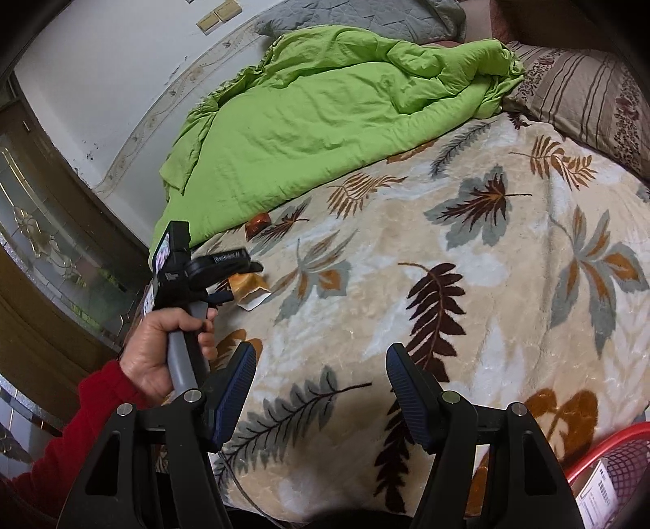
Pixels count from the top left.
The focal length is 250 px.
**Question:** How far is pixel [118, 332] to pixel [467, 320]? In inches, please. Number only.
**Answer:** 50.0

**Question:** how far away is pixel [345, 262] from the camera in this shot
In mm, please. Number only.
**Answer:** 319

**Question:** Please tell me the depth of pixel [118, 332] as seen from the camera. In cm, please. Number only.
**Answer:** 85.5

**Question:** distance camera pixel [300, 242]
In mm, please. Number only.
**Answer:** 403

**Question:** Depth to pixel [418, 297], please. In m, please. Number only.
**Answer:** 0.229

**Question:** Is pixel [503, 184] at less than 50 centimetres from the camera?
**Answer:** yep

